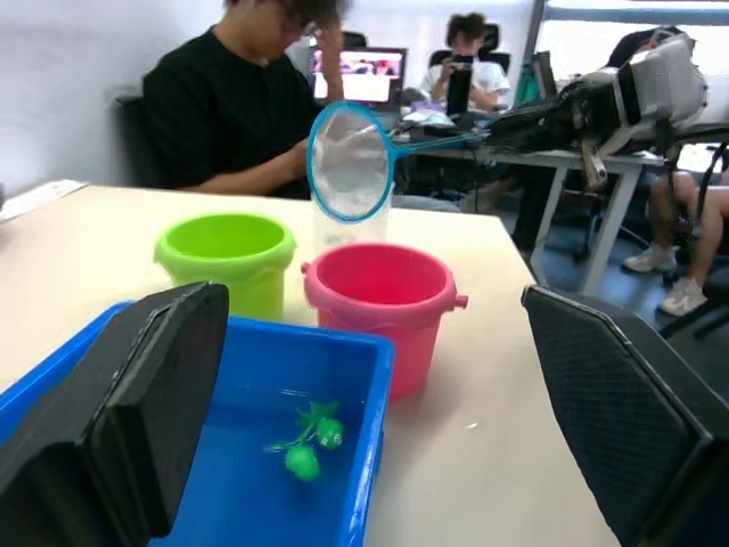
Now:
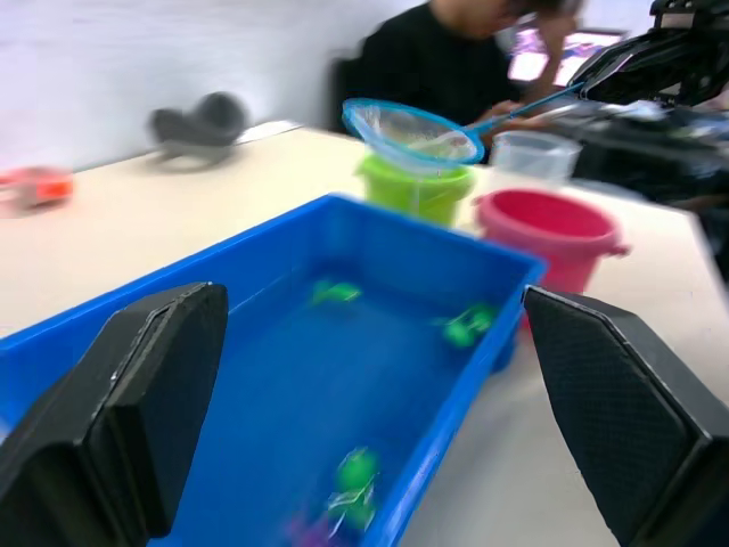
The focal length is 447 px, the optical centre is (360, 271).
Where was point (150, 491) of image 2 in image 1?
on the gripper
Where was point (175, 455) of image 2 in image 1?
on the gripper
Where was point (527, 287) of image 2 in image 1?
on the gripper
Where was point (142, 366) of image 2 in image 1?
on the gripper
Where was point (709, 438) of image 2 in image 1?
on the gripper
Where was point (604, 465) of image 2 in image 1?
on the gripper
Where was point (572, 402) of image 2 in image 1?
on the gripper
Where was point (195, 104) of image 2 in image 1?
out of view
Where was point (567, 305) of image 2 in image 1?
on the gripper
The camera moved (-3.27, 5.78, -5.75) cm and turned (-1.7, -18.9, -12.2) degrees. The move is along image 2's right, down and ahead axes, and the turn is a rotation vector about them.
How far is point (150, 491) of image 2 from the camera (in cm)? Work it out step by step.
Same point in image 1: it moves with the camera, so can't triangulate
Estimated depth ≈ 6.4 cm
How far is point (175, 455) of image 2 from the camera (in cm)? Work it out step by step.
Same point in image 1: it moves with the camera, so can't triangulate
Estimated depth ≈ 7.0 cm
